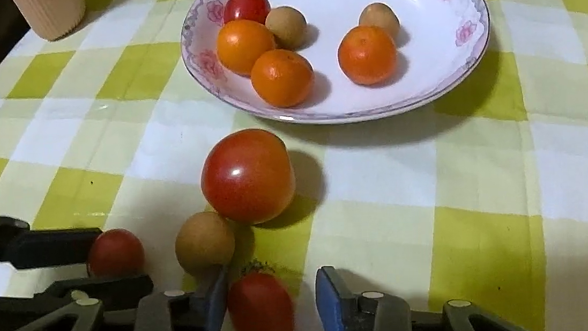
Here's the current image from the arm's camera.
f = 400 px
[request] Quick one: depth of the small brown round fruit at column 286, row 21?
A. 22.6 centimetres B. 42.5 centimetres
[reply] A.
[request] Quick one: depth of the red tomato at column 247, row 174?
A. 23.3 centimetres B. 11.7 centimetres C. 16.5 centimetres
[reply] C.
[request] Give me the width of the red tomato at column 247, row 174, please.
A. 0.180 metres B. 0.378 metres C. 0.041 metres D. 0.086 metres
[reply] C.
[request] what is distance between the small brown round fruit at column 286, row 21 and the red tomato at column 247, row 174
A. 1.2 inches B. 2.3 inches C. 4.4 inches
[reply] C.
